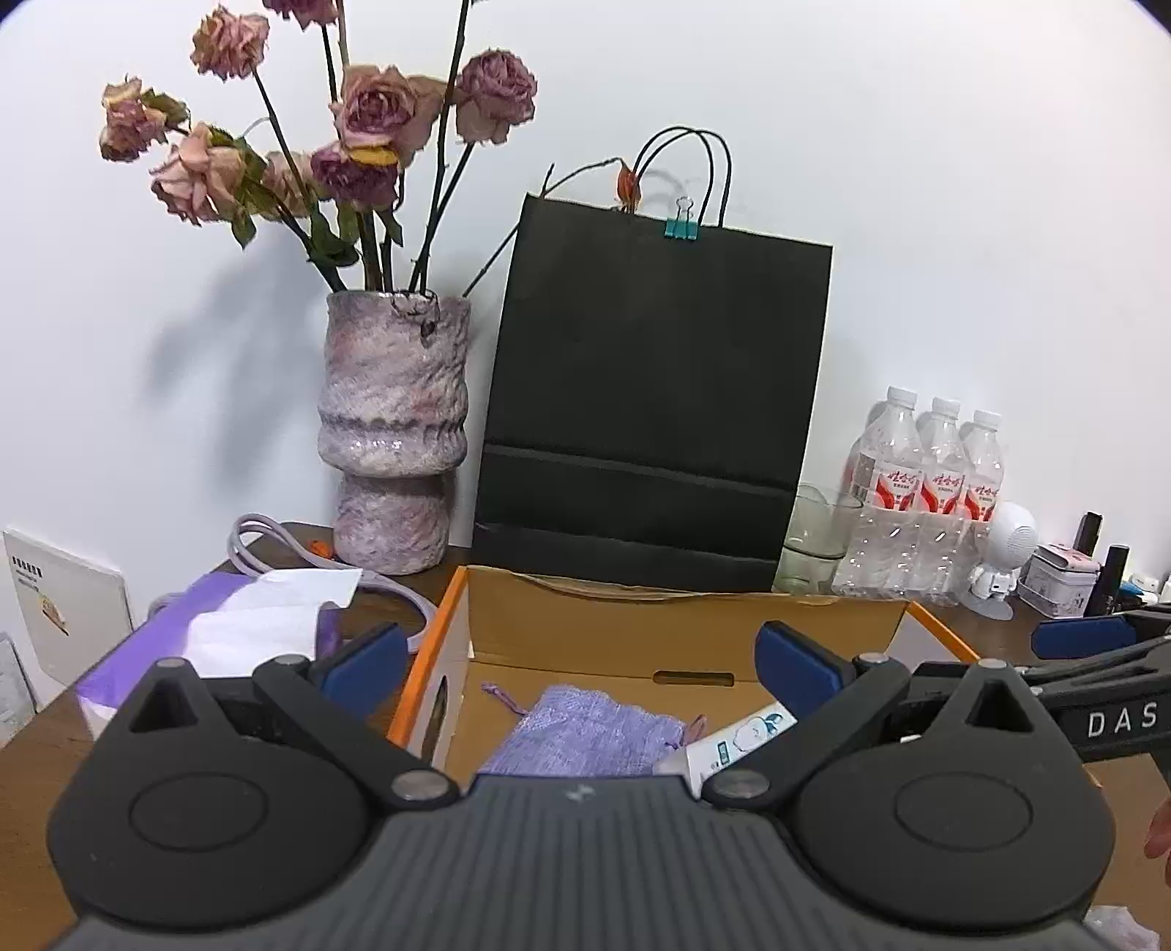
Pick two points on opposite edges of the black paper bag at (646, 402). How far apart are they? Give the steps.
Real size: about 25.2 cm
Opposite edges: (492, 378), (809, 428)
Size in the image = sqrt((809 - 492)^2 + (428 - 378)^2) = 321 px
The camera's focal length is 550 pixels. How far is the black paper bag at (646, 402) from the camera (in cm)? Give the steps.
Distance from the camera = focal length * real size / size in the image = 550 * 25.2 / 321 = 43.2 cm
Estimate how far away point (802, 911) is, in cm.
3.7
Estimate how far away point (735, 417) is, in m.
0.415
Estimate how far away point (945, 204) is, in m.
0.449
